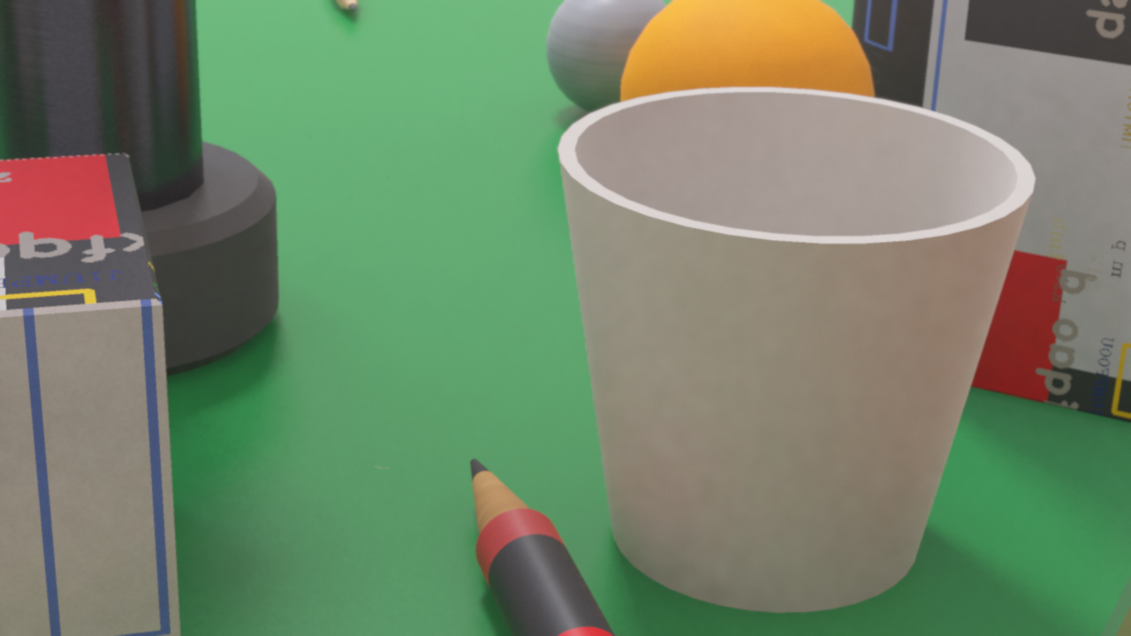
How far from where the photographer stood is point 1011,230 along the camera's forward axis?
0.336m

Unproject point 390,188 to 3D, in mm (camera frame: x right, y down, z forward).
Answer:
(-50, -37, 559)

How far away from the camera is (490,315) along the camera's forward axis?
47.8 centimetres

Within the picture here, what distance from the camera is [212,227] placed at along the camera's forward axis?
17.12 inches

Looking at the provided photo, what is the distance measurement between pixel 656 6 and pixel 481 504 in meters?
0.276

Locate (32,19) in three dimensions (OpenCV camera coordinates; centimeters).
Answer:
(-11.3, -6.3, 41.8)

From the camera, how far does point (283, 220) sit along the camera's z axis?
1.749 feet

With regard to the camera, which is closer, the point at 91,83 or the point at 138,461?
the point at 138,461

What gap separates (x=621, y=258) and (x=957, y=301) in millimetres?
57

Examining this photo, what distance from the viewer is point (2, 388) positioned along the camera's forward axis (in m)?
0.300

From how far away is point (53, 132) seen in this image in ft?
1.399

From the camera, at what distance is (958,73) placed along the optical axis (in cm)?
42.4

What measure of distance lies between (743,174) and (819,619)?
92 mm

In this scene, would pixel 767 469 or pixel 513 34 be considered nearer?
pixel 767 469

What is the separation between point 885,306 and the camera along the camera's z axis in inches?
12.78

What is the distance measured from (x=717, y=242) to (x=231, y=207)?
0.521 feet
